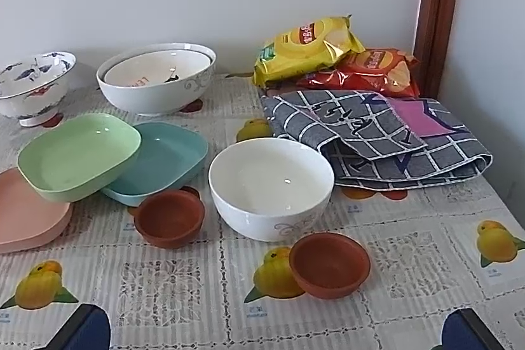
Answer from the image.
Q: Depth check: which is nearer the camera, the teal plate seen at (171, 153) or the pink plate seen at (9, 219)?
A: The pink plate
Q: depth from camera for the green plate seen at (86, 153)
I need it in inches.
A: 17.4 inches
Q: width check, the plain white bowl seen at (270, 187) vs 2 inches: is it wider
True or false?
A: True
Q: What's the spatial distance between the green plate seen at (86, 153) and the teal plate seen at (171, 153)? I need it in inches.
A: 4.4 inches
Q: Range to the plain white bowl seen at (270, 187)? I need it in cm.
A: 42.3 centimetres
